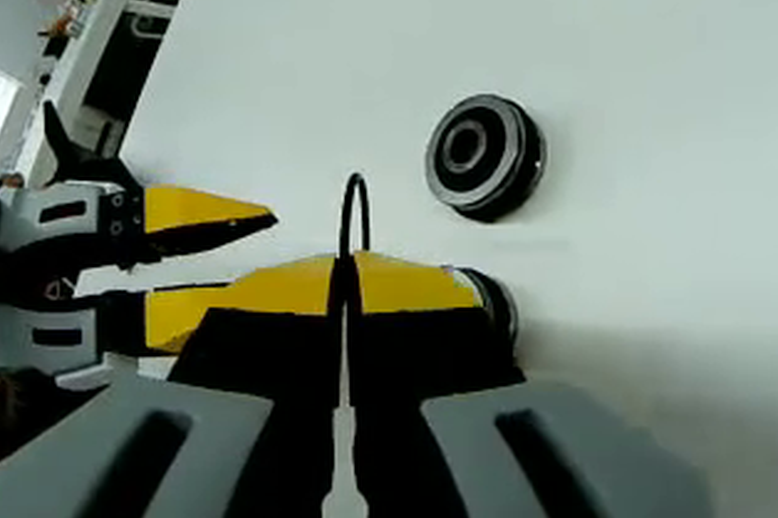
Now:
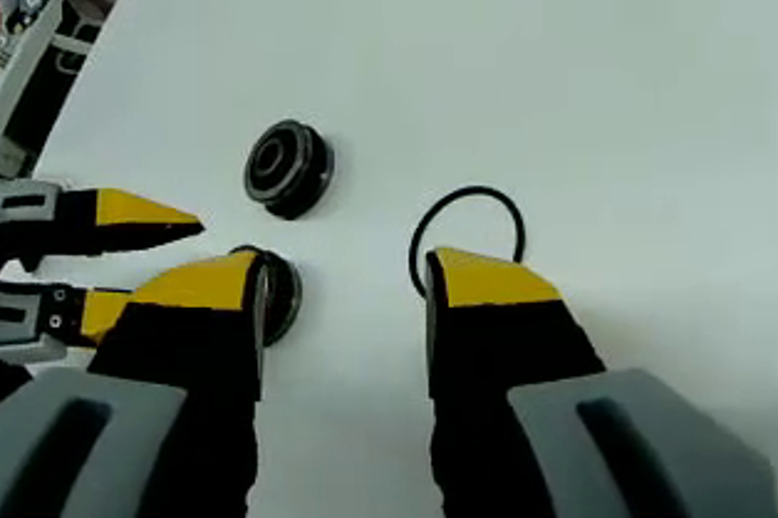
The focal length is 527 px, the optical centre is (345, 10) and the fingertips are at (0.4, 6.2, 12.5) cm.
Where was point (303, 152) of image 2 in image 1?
[516, 139]
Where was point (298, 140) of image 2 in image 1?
[505, 123]
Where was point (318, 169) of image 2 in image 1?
[532, 158]
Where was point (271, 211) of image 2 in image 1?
[465, 214]
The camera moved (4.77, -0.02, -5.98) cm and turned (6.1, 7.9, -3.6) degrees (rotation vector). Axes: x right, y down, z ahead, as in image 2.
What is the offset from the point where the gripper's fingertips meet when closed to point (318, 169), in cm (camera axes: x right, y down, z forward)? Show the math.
Match in image 1: (532, 158)
Lens distortion: too large to triangulate
Estimated depth ≈ 22.1 cm
Right of the camera ≈ -1.2 cm
Down from the camera ≈ 6.9 cm
Offset = (right, down, depth) − fingertips = (-1.2, 6.9, 22.1) − (0.4, 6.2, 12.5) = (-1.6, 0.7, 9.6) cm
Between the fingers? no
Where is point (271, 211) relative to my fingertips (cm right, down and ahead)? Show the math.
Match in image 1: (465, 214)
Lens distortion: too large to triangulate
Estimated depth ≈ 22.7 cm
Right of the camera ≈ -3.4 cm
Down from the camera ≈ 9.2 cm
Offset = (right, down, depth) − fingertips = (-3.4, 9.2, 22.7) − (0.4, 6.2, 12.5) = (-3.8, 3.0, 10.2) cm
Between the fingers? no
